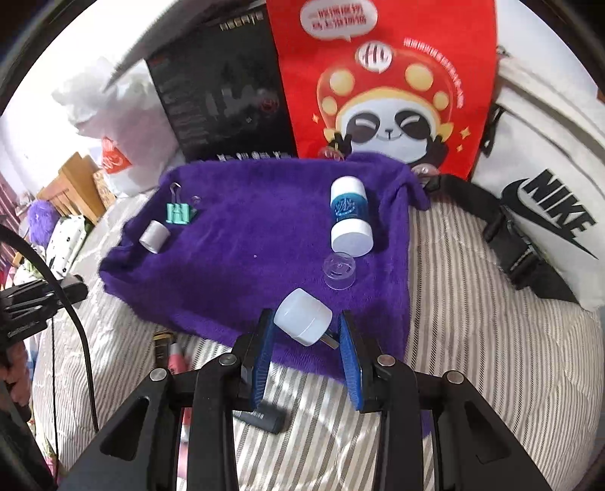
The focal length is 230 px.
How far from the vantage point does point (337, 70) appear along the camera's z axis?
0.177m

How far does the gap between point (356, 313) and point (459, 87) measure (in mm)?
242

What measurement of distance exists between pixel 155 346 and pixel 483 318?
300 millimetres

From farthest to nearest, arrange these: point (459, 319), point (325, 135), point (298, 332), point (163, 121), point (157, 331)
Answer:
point (163, 121), point (325, 135), point (157, 331), point (459, 319), point (298, 332)

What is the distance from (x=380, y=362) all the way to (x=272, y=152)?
0.993 ft

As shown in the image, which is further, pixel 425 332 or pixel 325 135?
pixel 325 135

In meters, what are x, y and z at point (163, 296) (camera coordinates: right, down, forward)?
(-0.152, 0.042, 0.210)

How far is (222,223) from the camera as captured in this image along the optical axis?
0.258 meters

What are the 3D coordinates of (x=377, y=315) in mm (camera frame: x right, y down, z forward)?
(54, 45, 170)

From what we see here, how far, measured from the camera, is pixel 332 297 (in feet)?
0.612

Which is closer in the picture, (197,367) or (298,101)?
(197,367)

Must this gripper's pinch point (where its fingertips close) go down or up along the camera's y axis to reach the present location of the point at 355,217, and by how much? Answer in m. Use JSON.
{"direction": "up", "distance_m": 0.069}

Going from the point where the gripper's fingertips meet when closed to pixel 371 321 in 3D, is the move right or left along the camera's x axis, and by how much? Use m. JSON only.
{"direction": "right", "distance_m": 0.048}

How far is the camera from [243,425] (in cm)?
13.7

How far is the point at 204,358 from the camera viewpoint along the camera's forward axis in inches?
6.78

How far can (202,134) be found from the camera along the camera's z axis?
11.63 inches

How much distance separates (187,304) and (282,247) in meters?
0.110

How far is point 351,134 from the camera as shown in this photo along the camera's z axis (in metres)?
0.230

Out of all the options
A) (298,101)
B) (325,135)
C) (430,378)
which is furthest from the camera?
(325,135)

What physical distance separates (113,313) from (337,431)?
0.284 m

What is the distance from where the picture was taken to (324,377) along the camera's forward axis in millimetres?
154

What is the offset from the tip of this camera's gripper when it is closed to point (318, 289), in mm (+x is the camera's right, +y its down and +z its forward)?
(8, -9, 64)

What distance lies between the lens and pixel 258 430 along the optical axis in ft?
0.442

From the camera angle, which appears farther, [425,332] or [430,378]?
[425,332]

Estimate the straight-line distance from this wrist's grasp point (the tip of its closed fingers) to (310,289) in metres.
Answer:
0.065

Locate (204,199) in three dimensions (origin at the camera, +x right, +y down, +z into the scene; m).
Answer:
(-0.141, -0.078, 0.292)

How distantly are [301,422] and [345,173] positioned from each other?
9.34 inches
